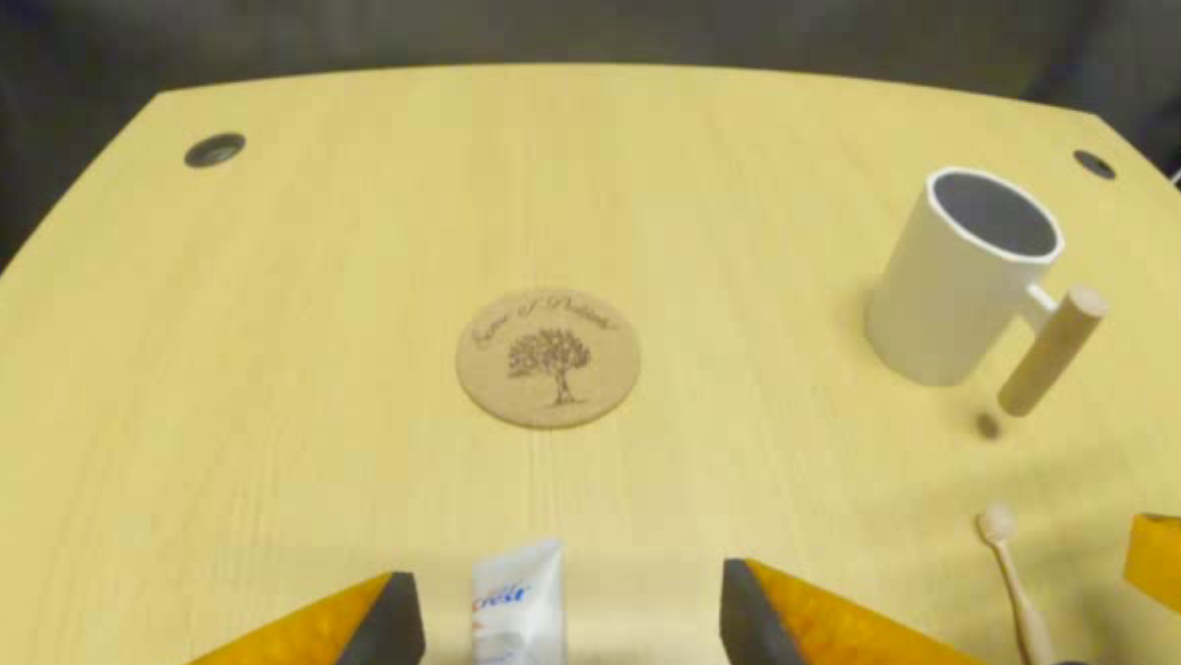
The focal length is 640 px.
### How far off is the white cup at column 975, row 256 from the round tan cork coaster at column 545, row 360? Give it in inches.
10 inches

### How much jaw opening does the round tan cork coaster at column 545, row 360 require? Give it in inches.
4 inches

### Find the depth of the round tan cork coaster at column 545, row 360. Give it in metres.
0.37 metres

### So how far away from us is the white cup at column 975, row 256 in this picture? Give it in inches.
11 inches

